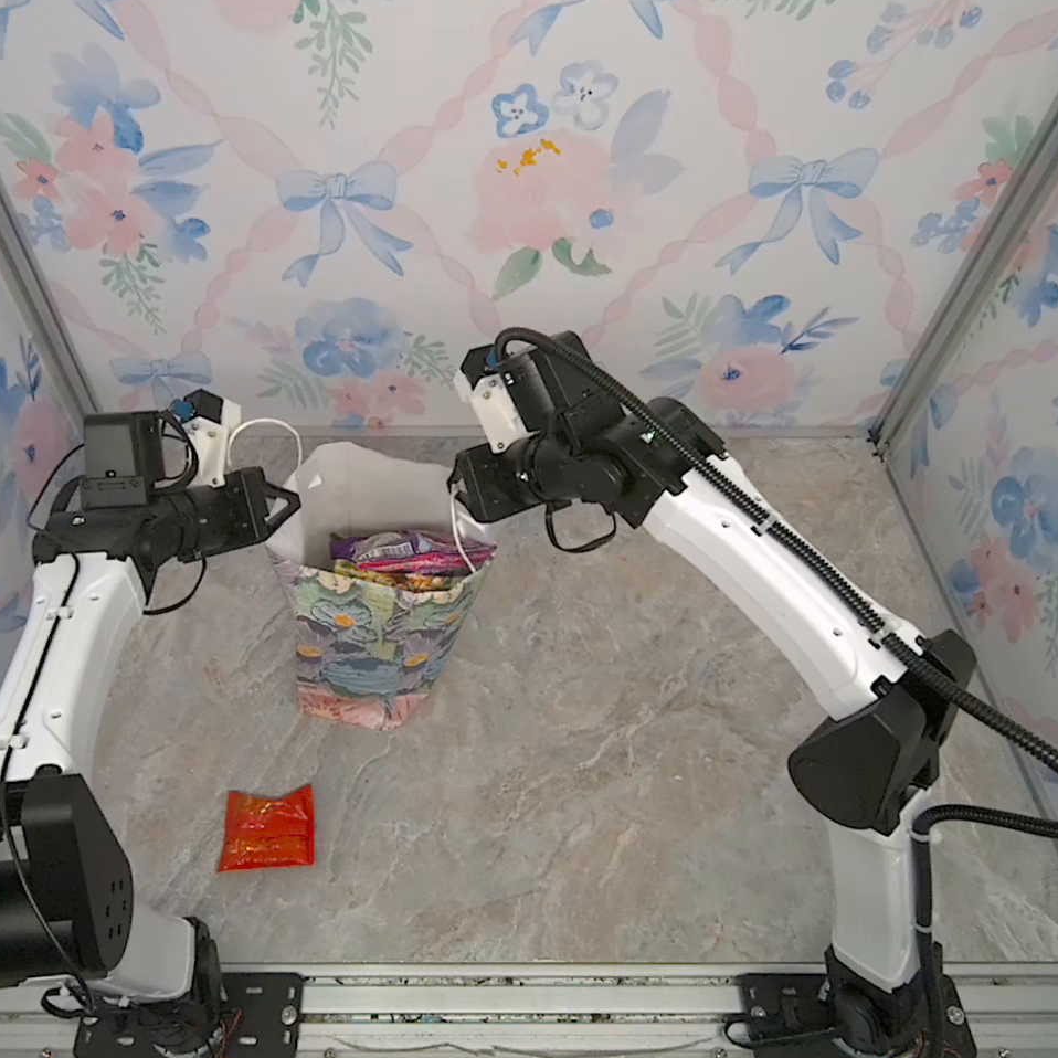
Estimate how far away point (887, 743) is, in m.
0.476
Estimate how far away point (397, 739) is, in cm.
93.2
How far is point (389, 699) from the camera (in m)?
0.909
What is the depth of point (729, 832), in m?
0.869
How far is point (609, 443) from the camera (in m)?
0.560
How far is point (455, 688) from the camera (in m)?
0.971
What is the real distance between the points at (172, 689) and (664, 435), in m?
0.681
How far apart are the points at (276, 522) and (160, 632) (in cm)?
32.9
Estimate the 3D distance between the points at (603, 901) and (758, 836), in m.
0.183
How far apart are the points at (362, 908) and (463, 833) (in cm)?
12.5
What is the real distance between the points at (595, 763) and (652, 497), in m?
0.462
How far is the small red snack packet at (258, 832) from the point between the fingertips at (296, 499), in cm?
34.4
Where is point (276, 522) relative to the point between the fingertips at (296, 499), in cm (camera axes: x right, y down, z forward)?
-1.1, 2.3, -4.2
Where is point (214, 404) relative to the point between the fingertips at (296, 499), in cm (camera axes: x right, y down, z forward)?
-6.3, -8.6, -7.0
